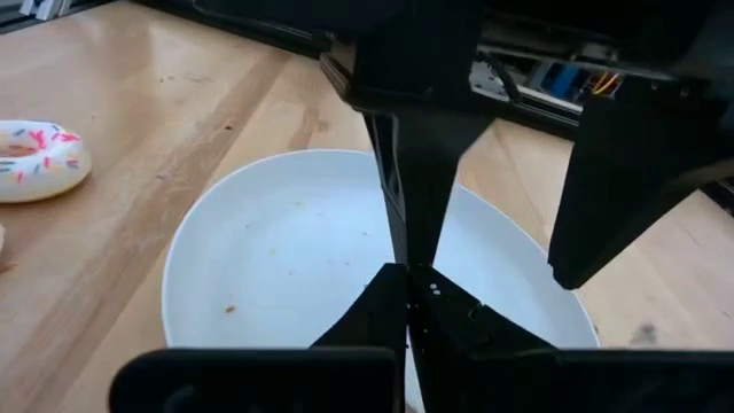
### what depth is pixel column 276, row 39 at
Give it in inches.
Roughly 15.9 inches from the viewpoint.

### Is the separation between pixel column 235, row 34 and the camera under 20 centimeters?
no

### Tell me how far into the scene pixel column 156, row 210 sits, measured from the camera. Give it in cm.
Looks like 18.3 centimeters.

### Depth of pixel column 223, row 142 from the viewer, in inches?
Pixel column 223, row 142 sits about 9.5 inches away.

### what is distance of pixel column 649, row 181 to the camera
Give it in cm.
Looks like 11.7 centimeters.

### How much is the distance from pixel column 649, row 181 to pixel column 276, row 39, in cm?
About 38.7 centimeters.

